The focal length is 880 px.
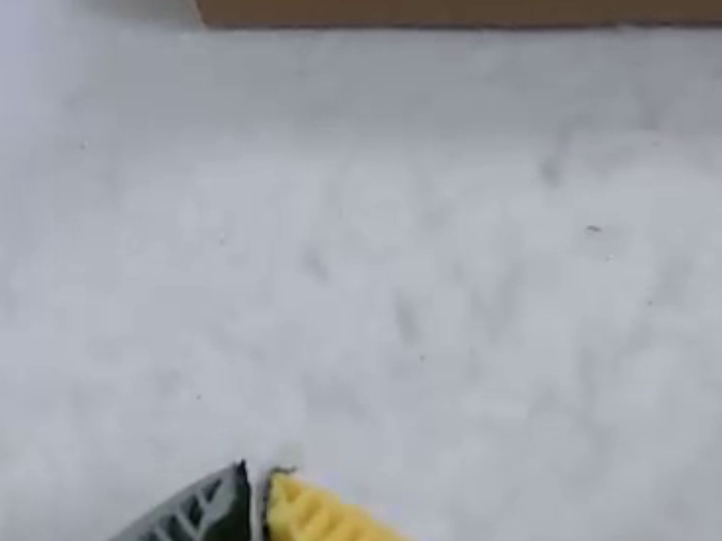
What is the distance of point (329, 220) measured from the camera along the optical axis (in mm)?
212

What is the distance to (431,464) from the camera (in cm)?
17.2

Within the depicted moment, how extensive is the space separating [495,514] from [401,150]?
9.6 centimetres

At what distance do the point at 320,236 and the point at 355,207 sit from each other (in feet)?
0.04

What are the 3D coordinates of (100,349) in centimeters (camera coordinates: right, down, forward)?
(-5.9, 1.8, 19.7)

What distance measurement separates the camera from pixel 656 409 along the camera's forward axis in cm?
18.1

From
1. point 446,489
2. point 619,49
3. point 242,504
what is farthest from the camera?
point 619,49

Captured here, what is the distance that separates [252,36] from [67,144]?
0.06 meters

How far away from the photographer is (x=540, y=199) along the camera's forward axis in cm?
21.1

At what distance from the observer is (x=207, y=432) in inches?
7.02

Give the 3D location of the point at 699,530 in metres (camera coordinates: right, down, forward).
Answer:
(0.063, 0.049, 0.167)

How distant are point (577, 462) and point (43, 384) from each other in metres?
0.12

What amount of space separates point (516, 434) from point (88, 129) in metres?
0.14

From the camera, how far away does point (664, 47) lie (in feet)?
0.76

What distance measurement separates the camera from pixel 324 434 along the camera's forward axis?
17.6cm

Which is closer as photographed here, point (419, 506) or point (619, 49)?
point (419, 506)

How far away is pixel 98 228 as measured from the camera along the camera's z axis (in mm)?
215

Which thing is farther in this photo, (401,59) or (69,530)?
(401,59)

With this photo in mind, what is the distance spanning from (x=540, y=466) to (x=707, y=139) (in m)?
0.09

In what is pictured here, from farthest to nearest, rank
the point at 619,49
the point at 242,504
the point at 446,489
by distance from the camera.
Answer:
the point at 619,49, the point at 446,489, the point at 242,504

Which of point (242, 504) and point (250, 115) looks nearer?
point (242, 504)

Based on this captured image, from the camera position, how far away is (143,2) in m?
0.26

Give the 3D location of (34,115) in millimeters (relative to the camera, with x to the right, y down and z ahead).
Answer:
(-89, -42, 237)
